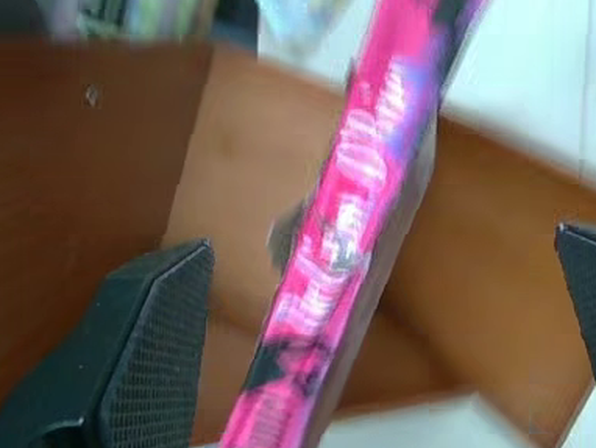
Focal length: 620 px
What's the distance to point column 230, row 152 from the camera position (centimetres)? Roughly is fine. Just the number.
37

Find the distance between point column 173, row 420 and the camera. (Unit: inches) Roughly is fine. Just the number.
3

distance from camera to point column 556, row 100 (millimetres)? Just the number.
363

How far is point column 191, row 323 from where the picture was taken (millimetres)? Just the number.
96

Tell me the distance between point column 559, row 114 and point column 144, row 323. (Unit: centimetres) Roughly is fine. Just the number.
34

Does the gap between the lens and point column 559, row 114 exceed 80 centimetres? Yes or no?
No

